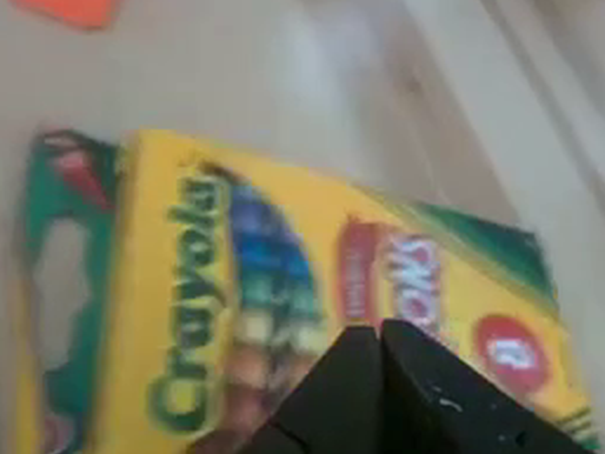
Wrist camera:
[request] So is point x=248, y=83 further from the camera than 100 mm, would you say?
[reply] Yep
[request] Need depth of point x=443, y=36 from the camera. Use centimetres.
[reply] 23.8 cm, roughly.
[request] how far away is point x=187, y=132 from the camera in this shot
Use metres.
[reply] Maybe 0.167 m.
